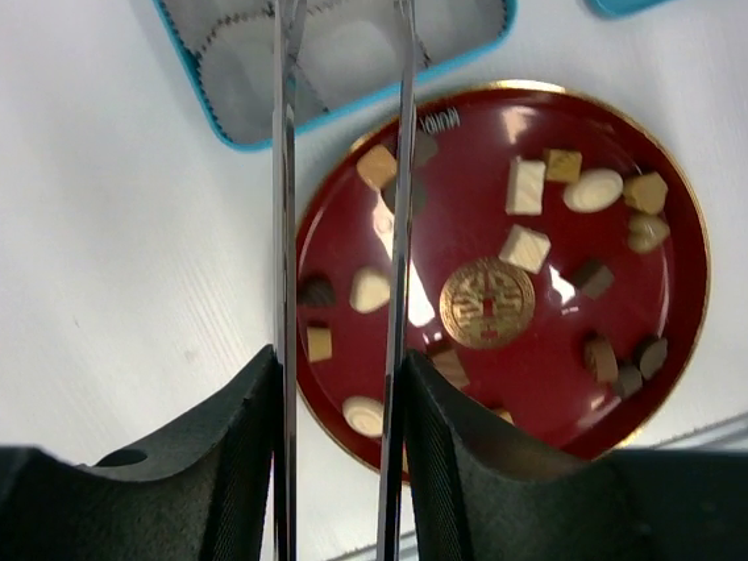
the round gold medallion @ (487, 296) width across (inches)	3
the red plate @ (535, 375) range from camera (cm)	40
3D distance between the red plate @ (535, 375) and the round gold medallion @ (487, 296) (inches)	3
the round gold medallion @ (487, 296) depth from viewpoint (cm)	38
